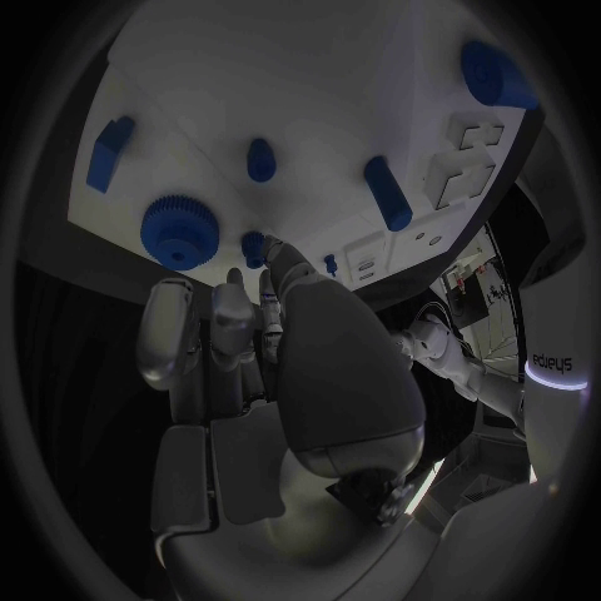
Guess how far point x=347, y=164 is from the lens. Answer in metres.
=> 0.086 m.
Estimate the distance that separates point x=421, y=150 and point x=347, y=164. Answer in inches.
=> 2.9 in.
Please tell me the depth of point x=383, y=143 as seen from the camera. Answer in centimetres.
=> 7.5 cm.
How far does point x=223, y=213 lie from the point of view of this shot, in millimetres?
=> 113 mm.
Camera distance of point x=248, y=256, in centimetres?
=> 13.7 cm.
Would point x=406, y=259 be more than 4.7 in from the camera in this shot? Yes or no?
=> Yes.
